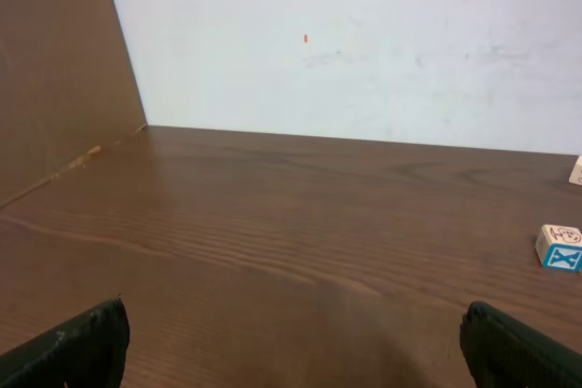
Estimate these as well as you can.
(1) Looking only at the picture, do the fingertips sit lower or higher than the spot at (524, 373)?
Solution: higher
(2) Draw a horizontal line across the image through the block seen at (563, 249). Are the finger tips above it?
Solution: no
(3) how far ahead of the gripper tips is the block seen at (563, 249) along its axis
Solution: 19.4 cm
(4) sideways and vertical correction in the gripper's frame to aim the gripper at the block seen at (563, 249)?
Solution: right by 24.6 cm; down by 11.2 cm
